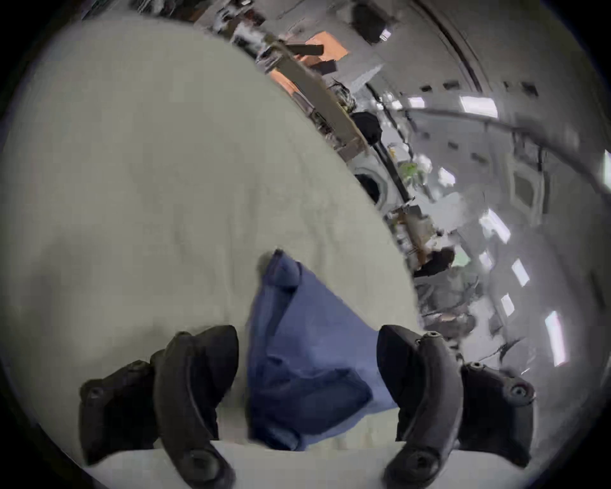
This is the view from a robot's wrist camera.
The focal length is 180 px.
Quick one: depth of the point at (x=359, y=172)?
About 128.0 cm from the camera.
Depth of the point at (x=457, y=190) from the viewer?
Around 553.7 cm.
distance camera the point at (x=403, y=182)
126.3 cm from the camera.
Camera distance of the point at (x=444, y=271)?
About 111.5 cm from the camera.
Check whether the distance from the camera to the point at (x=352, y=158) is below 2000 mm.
Yes
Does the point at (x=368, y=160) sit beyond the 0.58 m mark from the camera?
Yes
